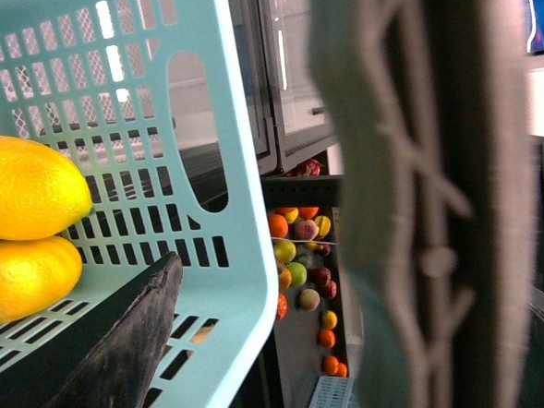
**In this picture, the teal basket at [99, 112] is left of the gripper or right?**
left

**how much further forward from fingertips to the larger lemon at [43, 188]**
12.4 cm

**Along the approach direction, how far is the teal basket at [99, 112] past the fingertips?**
16.7 cm

**Tell me the sideways distance I'd have to cover to line up with the larger lemon at [43, 188].**
16.7 cm to the left

